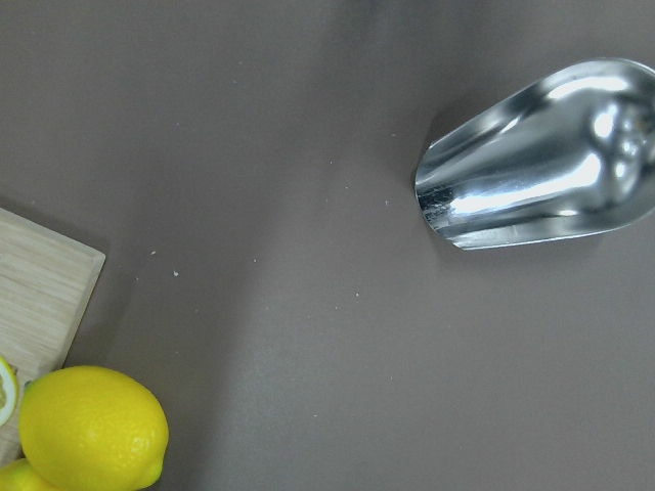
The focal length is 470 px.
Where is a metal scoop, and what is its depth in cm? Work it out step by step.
Location: (542, 153)
Edges: (527, 86), (549, 242)
Size in the image = √((549 − 527)² + (242 − 86)²) = 158 px
Physical size ≈ 9.2 cm
Depth = focal length × physical size / size in the image = 470 × 9.2 / 158 = 27.4 cm
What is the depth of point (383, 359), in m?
0.315
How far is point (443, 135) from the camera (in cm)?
30.2
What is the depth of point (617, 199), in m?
0.276
